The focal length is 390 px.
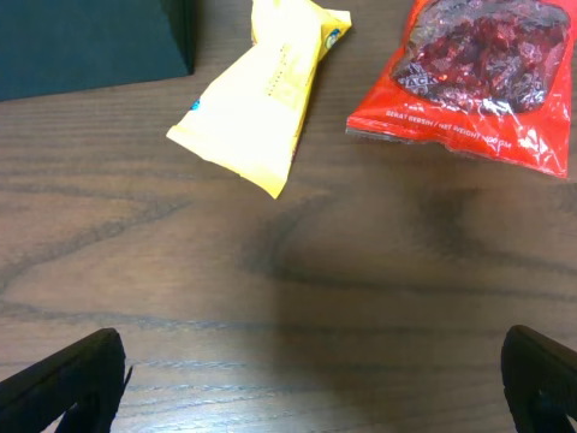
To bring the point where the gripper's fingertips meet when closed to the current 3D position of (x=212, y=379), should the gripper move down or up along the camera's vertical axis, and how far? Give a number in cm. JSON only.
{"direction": "down", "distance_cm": 4.3}

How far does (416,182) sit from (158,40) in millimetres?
161

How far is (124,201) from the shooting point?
218 mm

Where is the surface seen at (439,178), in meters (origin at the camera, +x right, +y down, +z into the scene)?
(0.084, -0.021, 0.213)

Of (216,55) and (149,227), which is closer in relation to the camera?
(149,227)

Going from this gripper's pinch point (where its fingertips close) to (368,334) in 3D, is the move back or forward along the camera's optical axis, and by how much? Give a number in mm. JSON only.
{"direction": "forward", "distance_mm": 94}

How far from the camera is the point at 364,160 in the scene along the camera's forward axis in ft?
0.717

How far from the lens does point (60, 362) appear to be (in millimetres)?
79

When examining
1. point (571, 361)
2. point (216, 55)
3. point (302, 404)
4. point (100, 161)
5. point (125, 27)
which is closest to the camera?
point (571, 361)

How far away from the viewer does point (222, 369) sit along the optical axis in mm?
188

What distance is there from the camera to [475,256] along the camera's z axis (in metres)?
0.198

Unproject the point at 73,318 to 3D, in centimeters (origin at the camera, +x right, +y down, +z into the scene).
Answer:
(-10.7, 5.1, 19.9)

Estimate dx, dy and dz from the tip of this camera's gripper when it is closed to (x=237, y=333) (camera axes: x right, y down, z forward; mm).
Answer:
(-29, 23, 98)

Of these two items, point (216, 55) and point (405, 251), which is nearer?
point (405, 251)

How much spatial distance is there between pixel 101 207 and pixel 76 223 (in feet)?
0.050

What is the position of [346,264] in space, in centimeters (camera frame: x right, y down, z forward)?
(3.0, 2.4, 20.1)

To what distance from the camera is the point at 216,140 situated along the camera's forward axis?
0.678 feet

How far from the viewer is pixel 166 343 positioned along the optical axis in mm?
193

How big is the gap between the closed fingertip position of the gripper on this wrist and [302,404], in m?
0.101

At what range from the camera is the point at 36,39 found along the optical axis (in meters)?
0.201

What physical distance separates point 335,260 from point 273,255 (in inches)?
1.28

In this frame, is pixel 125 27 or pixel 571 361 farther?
pixel 125 27

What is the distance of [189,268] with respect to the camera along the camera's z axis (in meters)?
0.204

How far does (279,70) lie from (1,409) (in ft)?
0.603

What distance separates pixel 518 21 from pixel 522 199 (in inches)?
3.71

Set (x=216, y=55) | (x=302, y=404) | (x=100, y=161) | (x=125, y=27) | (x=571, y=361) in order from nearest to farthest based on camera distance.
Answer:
(x=571, y=361) < (x=302, y=404) < (x=125, y=27) < (x=100, y=161) < (x=216, y=55)

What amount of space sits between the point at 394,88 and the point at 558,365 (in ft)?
0.547
